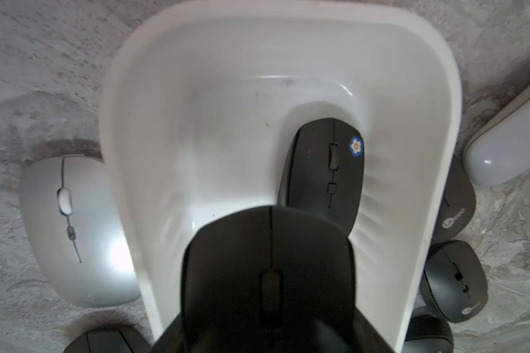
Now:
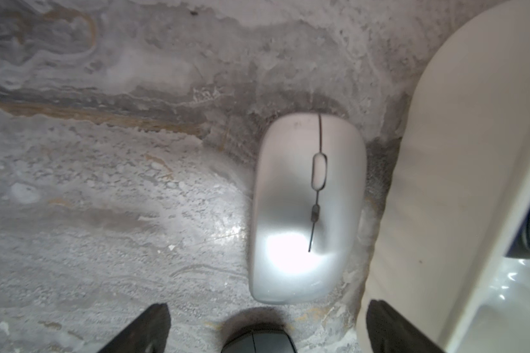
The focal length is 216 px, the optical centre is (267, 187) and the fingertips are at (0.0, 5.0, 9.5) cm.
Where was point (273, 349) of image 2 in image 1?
[107, 345]
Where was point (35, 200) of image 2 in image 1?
out of view
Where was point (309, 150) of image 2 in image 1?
[54, 186]
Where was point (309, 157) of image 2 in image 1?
[54, 191]
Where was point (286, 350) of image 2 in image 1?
[121, 345]
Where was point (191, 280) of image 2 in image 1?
[27, 293]
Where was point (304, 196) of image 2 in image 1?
[59, 220]
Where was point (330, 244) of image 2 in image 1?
[99, 255]
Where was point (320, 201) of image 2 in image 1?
[72, 223]
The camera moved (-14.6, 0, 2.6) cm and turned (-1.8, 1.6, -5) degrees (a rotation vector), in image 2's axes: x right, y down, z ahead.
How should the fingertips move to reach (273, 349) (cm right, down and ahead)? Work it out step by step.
Same point in image 1: (107, 345)
Lens distortion: small
With the camera's turn undone = (107, 345) rotated by (1.8, -1.6, 5) degrees = (88, 323)
Parallax in x = 88 - 273 = -185 px
Pixels from centre = 88 - 267 = -179 px
Depth = (focal length · move right - pixels from centre · move ahead) / parallax = (216 · (-14.6) - (-179) · 2.6) / (-185) = (-3153.6 - (-465.4)) / (-185) = -2688.2 / (-185) = 14.5 cm
Right of the camera ≈ 0.4 cm
Down from the camera ≈ 10.2 cm
Offset = (right, down, depth) - fingertips = (0.4, 10.2, 14.5) - (0.0, 5.0, 9.5) = (0.4, 5.2, 5.0) cm
Between the fingers? no
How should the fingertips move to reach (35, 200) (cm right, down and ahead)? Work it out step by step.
Same point in image 1: out of view, so can't triangulate
Estimated depth ≈ 10.2 cm
Right of the camera = (x - centre x) · depth / focal length = (35 - 267) · 10.2 / 216 = -11.0 cm
Down from the camera = (y - centre y) · depth / focal length = (200 - 187) · 10.2 / 216 = 0.6 cm
Offset = (right, down, depth) - fingertips = (-11.0, 0.6, 10.2) - (0.0, 5.0, 9.5) = (-11.0, -4.4, 0.7) cm
Between the fingers? no
